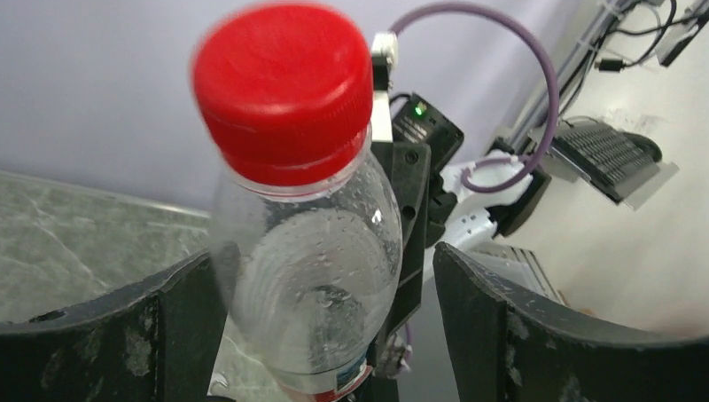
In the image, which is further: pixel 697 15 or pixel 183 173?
pixel 183 173

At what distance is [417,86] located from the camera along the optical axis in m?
0.668

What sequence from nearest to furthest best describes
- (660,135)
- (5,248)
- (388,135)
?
(388,135) → (5,248) → (660,135)

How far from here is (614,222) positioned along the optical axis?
3.790 ft

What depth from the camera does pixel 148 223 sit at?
2.194 ft

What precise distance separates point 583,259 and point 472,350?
4.493ft

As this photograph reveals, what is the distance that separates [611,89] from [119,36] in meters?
0.992

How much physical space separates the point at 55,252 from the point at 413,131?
0.583 m

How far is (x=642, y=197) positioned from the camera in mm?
607

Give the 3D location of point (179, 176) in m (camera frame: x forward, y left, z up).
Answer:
(0.728, 0.336, 0.048)

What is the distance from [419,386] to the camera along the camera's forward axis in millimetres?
598

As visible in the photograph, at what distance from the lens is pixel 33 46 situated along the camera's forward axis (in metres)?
0.566

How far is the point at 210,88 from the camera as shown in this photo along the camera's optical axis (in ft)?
0.212

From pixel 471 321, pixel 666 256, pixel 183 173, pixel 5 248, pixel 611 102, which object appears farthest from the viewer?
pixel 666 256

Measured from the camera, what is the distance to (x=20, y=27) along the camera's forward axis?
55.0 cm

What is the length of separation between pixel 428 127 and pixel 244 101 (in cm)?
24.8

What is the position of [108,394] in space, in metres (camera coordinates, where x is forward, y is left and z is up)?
(0.069, 0.046, -0.036)

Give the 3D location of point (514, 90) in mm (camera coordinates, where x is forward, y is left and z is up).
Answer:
(691, -288, 198)

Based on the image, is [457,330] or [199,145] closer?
[457,330]

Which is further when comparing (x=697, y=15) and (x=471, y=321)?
(x=697, y=15)

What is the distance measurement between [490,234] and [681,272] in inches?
49.57

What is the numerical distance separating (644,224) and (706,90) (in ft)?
1.445

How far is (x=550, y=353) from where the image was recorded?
6.1 centimetres
